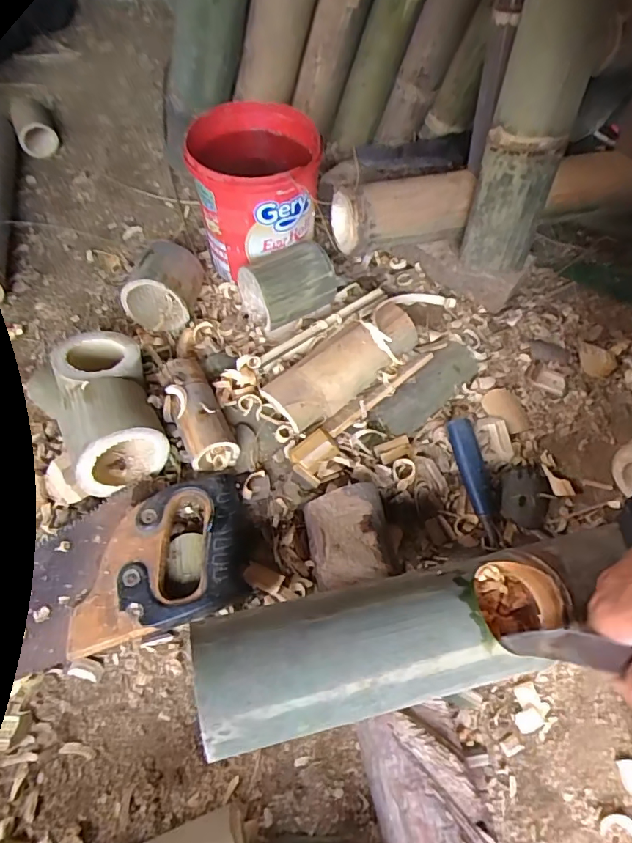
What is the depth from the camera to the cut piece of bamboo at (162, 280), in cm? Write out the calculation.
Opposite edges: (189, 250), (143, 329)
True span parallel to the image plane ≈ 10.3 cm
Span in the image = √((189 - 143)² + (329 - 250)²) = 91 px
Focal length ≈ 490 px
Depth = focal length · true span / span in the image = 490 · 10.3 / 91 = 55.5 cm
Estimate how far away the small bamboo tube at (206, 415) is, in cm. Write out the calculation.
Opposite edges: (169, 361), (221, 470)
True span parallel to the image plane ≈ 11.6 cm
Span in the image = √((221 - 169)² + (470 - 361)²) = 121 px
Depth = focal length · true span / span in the image = 490 · 11.6 / 121 = 47.0 cm
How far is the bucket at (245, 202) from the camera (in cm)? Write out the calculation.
Opposite edges: (235, 101), (235, 282)
True span parallel to the image plane ≈ 21.0 cm
Span in the image = 282 - 101 = 181 px
Depth = focal length · true span / span in the image = 490 · 21.0 / 181 = 56.9 cm
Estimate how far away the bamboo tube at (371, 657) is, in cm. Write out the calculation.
Opposite edges: (204, 758), (549, 662)
True span parallel to the image plane ≈ 23.4 cm
Span in the image = √((549 - 204)² + (758 - 662)²) = 358 px
Depth = focal length · true span / span in the image = 490 · 23.4 / 358 = 32.0 cm
